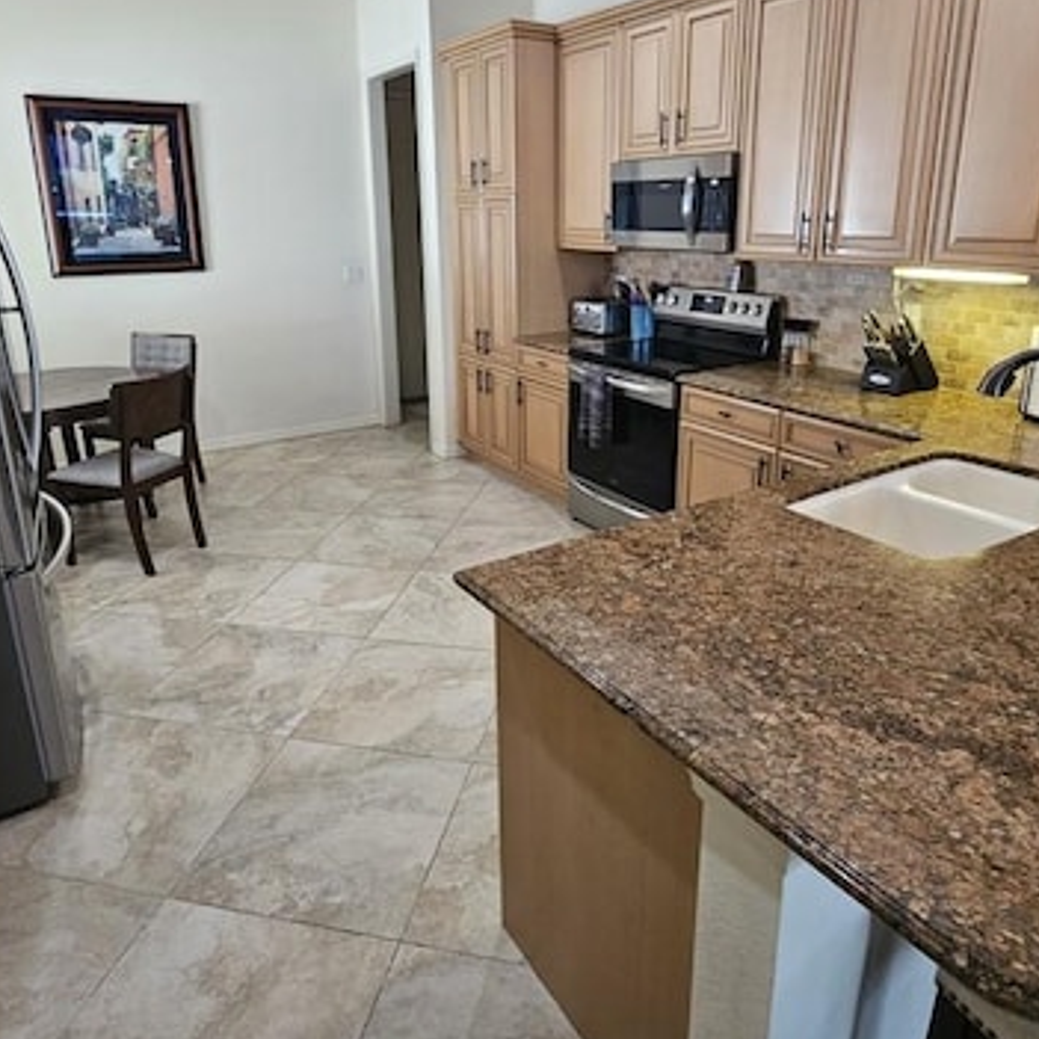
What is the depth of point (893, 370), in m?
2.799
